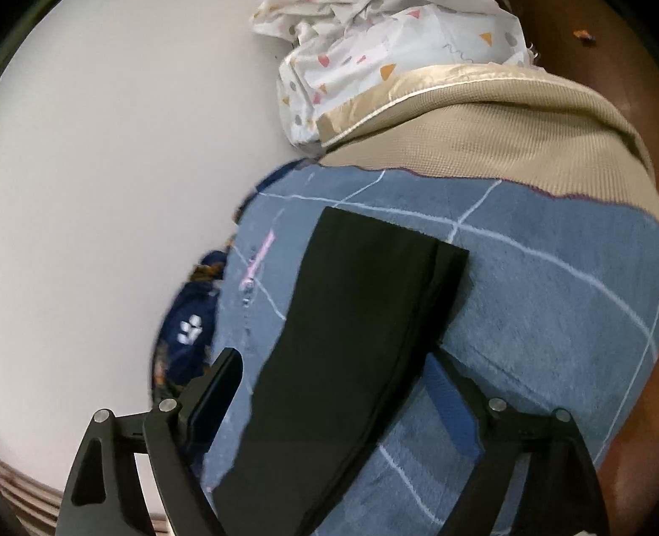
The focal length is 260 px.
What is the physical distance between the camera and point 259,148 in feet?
1.971

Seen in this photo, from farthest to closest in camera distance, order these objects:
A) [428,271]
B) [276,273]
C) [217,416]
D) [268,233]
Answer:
[268,233] > [276,273] > [428,271] > [217,416]

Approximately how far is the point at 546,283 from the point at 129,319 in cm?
79.4

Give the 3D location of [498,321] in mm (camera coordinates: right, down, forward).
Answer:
(67, 20, 86)

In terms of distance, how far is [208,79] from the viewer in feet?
1.583

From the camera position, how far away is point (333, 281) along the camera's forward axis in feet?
0.567

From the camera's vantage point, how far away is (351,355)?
143 millimetres

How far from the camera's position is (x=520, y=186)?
109 millimetres

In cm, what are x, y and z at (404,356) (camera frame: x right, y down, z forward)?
(3.5, 4.1, 11.2)

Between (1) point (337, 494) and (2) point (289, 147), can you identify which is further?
(2) point (289, 147)

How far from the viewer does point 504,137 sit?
0.527 feet

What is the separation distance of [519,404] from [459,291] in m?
0.057

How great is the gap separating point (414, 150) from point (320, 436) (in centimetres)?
24.9

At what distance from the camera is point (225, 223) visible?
613mm

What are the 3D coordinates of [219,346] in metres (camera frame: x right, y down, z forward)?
(-0.219, 0.153, 0.465)

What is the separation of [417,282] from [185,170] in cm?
62.5

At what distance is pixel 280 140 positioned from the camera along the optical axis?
0.618 m

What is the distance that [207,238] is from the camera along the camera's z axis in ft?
1.971

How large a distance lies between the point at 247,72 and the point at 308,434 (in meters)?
0.763

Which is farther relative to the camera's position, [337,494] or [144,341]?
[144,341]

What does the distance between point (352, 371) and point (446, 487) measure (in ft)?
0.274

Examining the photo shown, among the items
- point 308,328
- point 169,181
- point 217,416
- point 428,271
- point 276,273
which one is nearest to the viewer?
point 217,416
